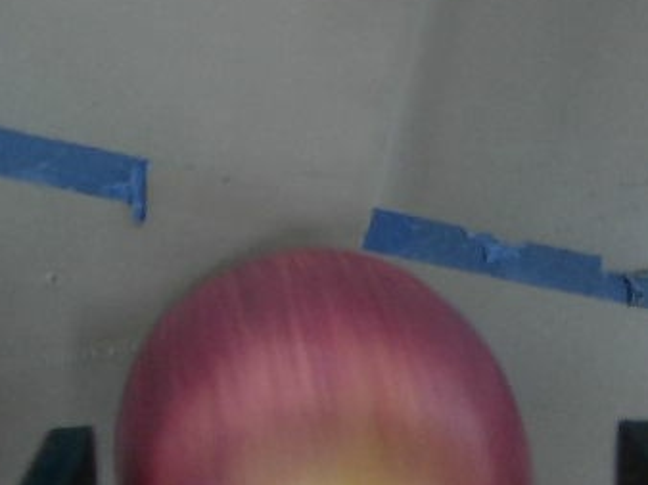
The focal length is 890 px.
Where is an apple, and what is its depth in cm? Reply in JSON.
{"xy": [321, 430], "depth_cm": 14.1}
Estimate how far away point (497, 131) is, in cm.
20.4
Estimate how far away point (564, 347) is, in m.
0.213
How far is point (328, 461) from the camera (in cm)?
13.9
